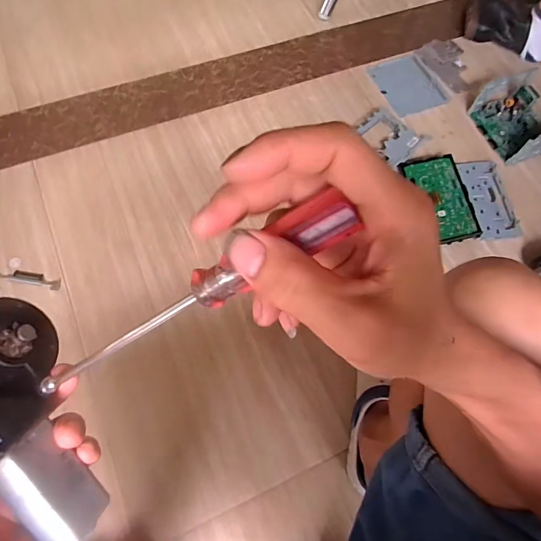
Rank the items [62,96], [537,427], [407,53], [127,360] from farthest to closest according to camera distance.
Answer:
[407,53] > [62,96] > [127,360] > [537,427]

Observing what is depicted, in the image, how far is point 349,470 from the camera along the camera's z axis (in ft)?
2.223

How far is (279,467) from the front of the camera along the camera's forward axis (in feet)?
2.249

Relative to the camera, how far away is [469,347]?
20.0 centimetres

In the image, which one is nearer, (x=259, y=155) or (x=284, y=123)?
(x=259, y=155)

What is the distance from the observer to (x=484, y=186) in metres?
0.901

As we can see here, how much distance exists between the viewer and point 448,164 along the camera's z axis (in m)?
0.883

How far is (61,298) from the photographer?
0.761 meters

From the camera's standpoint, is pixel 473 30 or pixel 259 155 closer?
pixel 259 155

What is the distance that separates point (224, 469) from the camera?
674 millimetres

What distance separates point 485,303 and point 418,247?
20.8 centimetres

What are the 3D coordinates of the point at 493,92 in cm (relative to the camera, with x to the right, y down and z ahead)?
(52.2, -41.7, 91.8)

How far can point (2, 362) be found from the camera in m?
0.220

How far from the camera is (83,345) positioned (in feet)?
2.375

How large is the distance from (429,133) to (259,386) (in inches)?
28.64

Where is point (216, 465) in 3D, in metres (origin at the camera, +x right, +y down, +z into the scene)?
(-0.090, 0.325, 0.675)

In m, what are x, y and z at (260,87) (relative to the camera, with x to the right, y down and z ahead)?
(-0.025, -0.460, 0.987)

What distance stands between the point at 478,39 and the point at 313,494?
3.754ft

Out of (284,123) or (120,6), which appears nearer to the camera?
(284,123)

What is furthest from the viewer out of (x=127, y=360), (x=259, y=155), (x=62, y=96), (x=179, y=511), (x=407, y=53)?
(x=407, y=53)

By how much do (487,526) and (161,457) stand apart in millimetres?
522

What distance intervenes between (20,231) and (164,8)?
0.730m

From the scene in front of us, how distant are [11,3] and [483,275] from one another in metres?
1.329
